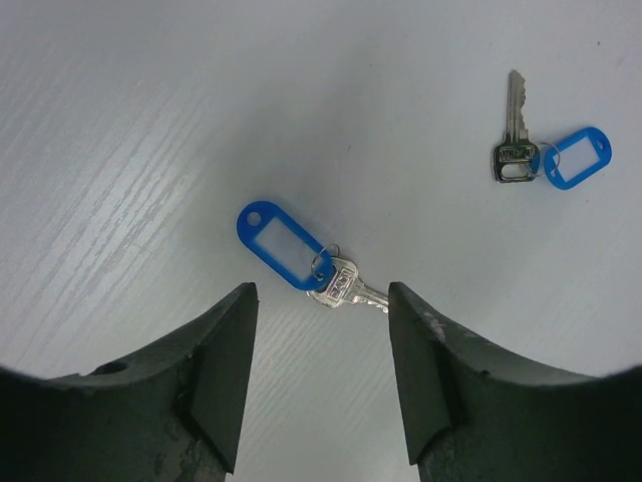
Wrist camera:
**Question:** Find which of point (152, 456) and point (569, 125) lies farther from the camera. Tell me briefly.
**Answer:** For point (152, 456) versus point (569, 125), the deeper object is point (569, 125).

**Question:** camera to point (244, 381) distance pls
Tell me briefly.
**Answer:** Seen from the camera, point (244, 381) lies at a depth of 12.3 cm.

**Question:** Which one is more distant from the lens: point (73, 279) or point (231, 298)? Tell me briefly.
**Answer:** Depth comparison of point (73, 279) and point (231, 298): the farther is point (73, 279).

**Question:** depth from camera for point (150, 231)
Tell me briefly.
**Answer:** Measured from the camera, point (150, 231) is 16.0 cm away.

